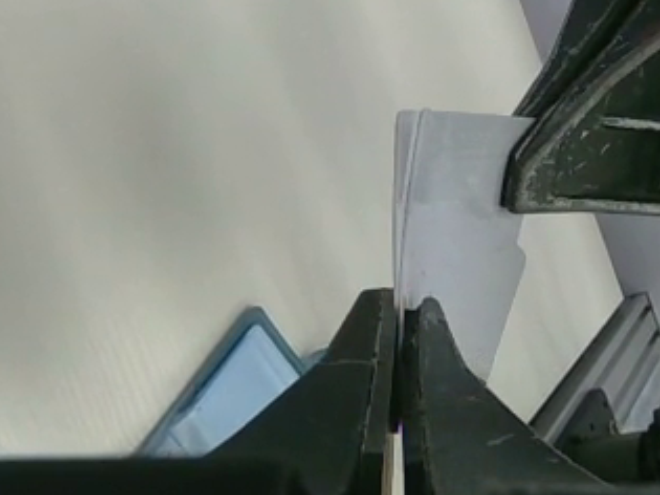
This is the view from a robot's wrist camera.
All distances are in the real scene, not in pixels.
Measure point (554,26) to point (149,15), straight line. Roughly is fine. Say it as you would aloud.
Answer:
twenty-one inches
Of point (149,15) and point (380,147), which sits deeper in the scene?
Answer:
point (380,147)
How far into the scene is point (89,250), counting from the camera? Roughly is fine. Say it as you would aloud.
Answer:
thirteen inches
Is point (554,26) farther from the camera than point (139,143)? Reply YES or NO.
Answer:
YES
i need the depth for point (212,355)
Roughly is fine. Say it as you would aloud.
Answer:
fifteen inches
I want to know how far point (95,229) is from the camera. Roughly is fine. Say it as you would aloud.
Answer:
fourteen inches
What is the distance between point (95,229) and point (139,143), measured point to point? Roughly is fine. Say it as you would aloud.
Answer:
two inches
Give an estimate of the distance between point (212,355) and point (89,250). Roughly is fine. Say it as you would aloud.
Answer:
three inches
